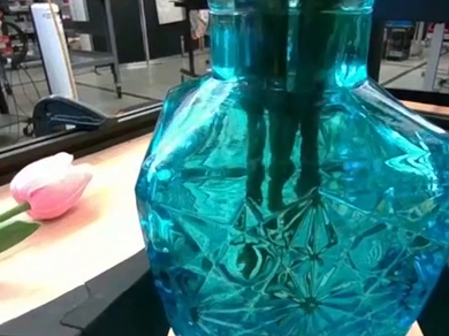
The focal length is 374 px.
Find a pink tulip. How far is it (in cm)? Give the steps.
Position in the image: (51, 185)
Endpoints: (29, 205), (74, 163)
Span in pixels = √((74 − 29)² + (205 − 163)²) = 62 px
Actual span ≈ 3.7 cm
Distance = focal length × actual span ÷ span in pixels = 374 × 3.7 ÷ 62 = 22.3 cm
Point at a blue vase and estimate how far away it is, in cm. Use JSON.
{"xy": [303, 197], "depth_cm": 7.1}
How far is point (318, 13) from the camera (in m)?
0.068
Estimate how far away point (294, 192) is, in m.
0.071
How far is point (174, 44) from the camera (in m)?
4.553
